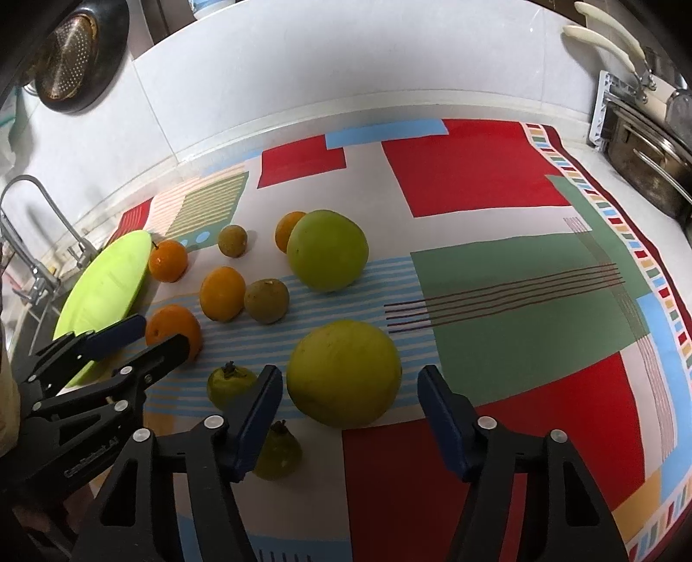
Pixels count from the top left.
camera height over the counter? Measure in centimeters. 13.6 cm
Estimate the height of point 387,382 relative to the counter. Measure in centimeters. 3.3 cm
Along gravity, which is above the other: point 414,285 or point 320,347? point 320,347
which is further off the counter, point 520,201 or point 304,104 point 304,104
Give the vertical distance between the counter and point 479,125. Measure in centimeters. 1.7 cm
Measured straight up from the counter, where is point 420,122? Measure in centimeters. 1.7 cm
